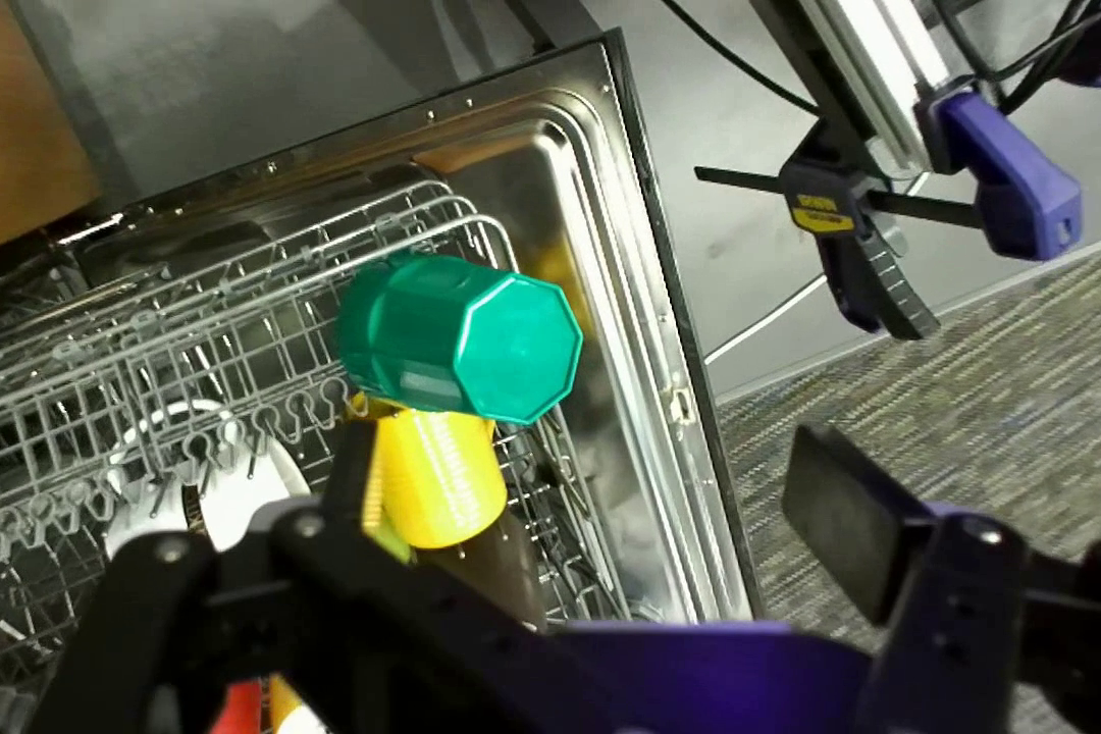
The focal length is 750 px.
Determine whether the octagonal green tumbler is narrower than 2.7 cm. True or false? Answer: false
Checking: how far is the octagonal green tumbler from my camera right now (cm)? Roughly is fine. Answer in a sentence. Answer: The distance from the camera to the octagonal green tumbler is 32 cm.
